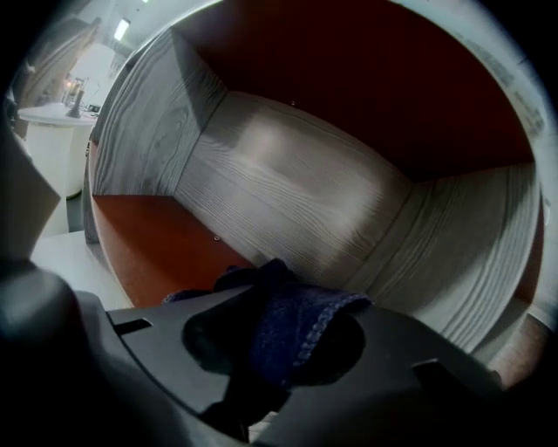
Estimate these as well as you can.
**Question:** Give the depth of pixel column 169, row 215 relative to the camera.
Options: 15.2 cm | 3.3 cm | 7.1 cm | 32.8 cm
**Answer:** 15.2 cm

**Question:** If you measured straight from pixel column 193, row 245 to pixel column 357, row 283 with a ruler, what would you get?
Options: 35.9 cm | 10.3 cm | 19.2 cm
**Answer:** 19.2 cm

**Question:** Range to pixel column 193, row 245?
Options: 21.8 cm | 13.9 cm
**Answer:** 13.9 cm

